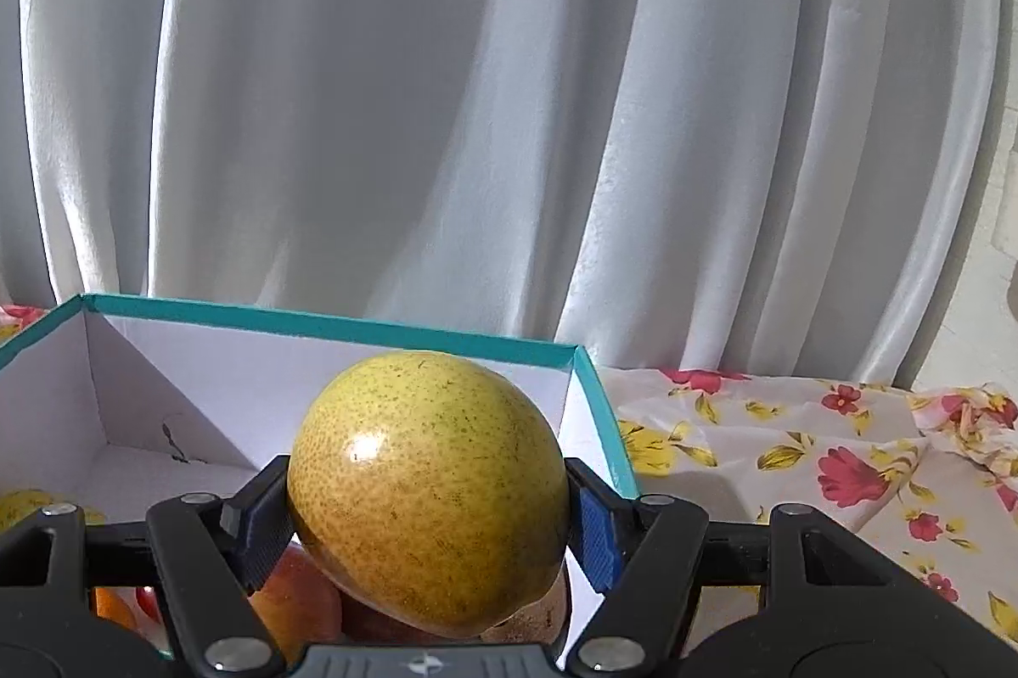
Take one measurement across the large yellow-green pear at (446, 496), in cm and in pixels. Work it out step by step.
Actual span ≈ 5.5 cm
Edge pixels: (300, 428), (563, 550)
Span in pixels = √((563 − 300)² + (550 − 428)²) = 290 px
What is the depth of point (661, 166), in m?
0.45
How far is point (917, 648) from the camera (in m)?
0.05
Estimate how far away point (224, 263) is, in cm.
49.1
